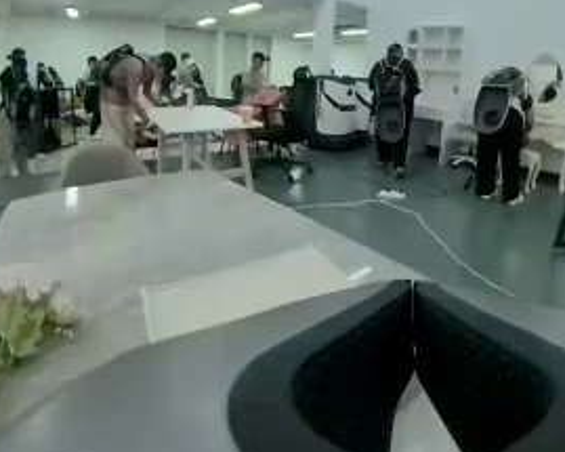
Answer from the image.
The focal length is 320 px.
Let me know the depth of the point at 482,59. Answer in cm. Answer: Looks like 311.5 cm.
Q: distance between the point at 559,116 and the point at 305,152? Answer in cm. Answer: About 337.1 cm apart.
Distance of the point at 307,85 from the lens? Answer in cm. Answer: 330.5 cm or so.
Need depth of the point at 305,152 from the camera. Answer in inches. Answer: Somewhere near 171.7 in.
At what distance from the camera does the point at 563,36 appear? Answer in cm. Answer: It's roughly 220.2 cm from the lens.
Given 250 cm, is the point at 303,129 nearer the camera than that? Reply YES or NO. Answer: NO
